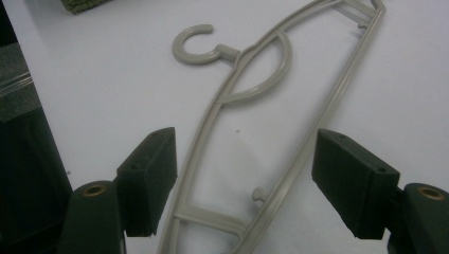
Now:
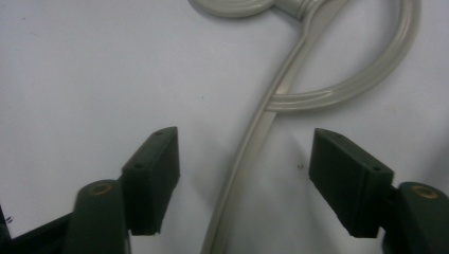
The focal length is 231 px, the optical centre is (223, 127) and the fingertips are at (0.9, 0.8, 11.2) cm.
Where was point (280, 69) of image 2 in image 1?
[223, 84]
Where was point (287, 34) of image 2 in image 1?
[228, 69]
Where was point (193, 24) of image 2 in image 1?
[176, 68]
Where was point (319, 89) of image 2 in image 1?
[248, 89]
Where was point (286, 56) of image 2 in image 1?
[227, 78]
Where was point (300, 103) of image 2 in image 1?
[237, 97]
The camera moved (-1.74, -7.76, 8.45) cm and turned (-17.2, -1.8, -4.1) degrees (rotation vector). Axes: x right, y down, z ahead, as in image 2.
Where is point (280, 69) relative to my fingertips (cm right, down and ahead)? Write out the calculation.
Same point in image 1: (223, 84)
Lens distortion: small
Corrected for the turn = (223, 84) rotated by (17.2, 1.8, 4.1) degrees = (237, 6)
Shift in y = 6 - 69 = -63 px
Pixels from centre = 6 - 127 = -121 px
Depth = (focal length * move down - pixels from centre * move ahead) / shift = (231 * (-7.76) - (-121) * 8.45) / (-63) = (-1792.56 - (-1022.45)) / (-63) = -770.11 / (-63) = 12.2 cm
Right of the camera = (x - centre x) * depth / focal length = (280 - 223) * 12.2 / 231 = 3.0 cm
Down from the camera = (y - centre y) * depth / focal length = (69 - 127) * 12.2 / 231 = -3.1 cm
From the fingertips = (right, down, depth) - fingertips = (3.0, -3.1, 12.2) - (0.9, 0.8, 11.2) = (2.1, -3.9, 1.0) cm
Would the fingertips close on that exact spot? no
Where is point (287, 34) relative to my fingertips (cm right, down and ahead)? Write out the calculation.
Same point in image 1: (228, 69)
Lens distortion: small
Corrected for the turn = (228, 69) rotated by (17.2, 1.8, 4.1) degrees = (244, -13)
Shift in y = -13 - 34 = -47 px
Pixels from centre = -13 - 127 = -140 px
Depth = (focal length * move down - pixels from centre * move ahead) / shift = (231 * (-7.76) - (-140) * 8.45) / (-47) = (-1792.56 - (-1183)) / (-47) = -609.56 / (-47) = 13.0 cm
Right of the camera = (x - centre x) * depth / focal length = (287 - 223) * 13.0 / 231 = 3.6 cm
Down from the camera = (y - centre y) * depth / focal length = (34 - 127) * 13.0 / 231 = -5.2 cm
From the fingertips = (right, down, depth) - fingertips = (3.6, -5.2, 13.0) - (0.9, 0.8, 11.2) = (2.7, -6.0, 1.8) cm
Would the fingertips close on that exact spot? no
